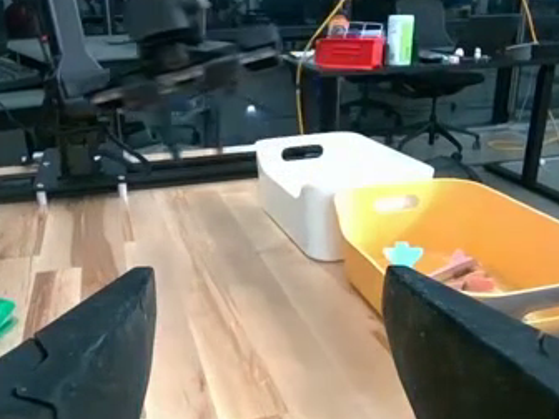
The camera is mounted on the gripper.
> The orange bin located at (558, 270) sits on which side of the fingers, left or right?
right
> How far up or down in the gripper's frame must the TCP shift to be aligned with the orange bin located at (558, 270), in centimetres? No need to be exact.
down 14
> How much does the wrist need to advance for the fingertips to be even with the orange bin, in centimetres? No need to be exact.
26
